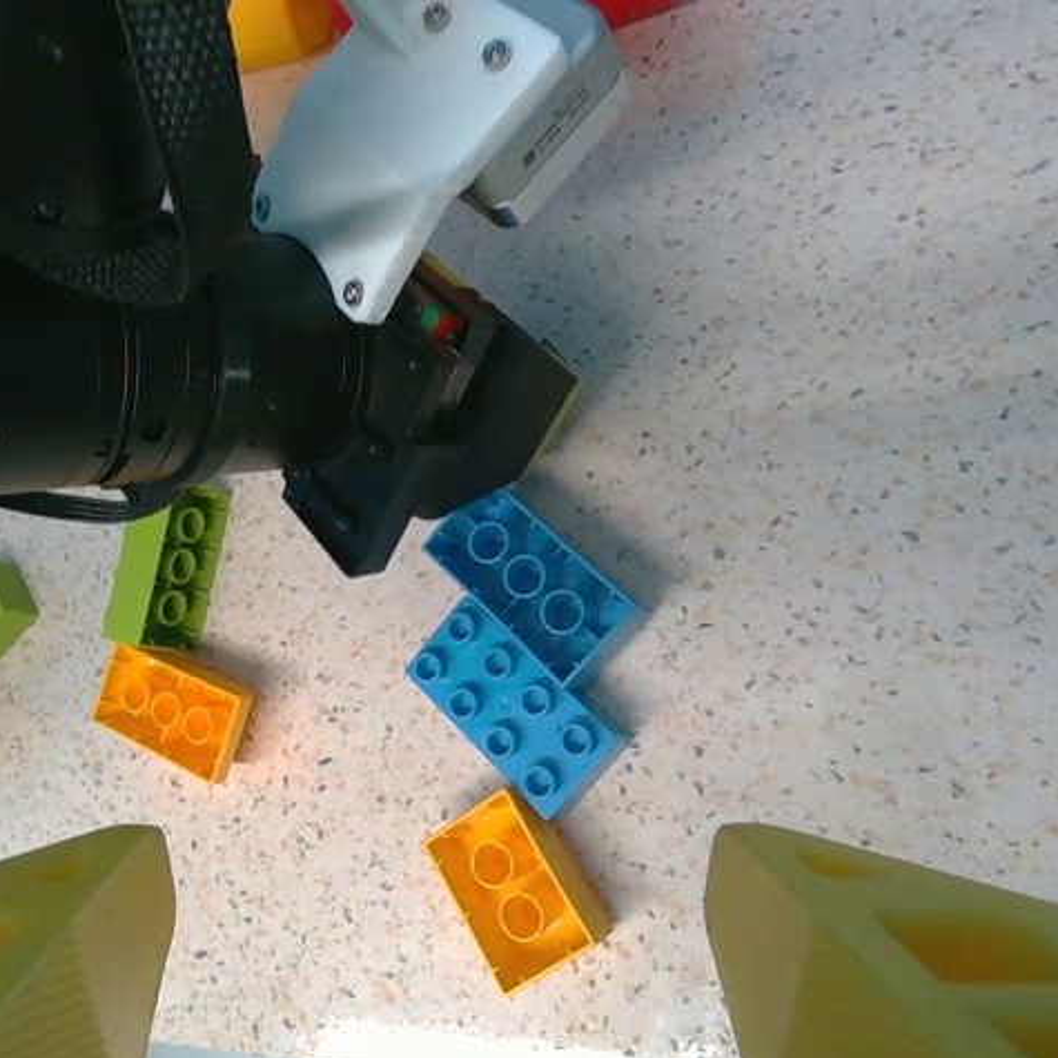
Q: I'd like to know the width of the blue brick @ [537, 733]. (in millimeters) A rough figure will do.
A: 30
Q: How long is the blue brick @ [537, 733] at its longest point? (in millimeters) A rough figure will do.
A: 64
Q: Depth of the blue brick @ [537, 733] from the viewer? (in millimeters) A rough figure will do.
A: 252
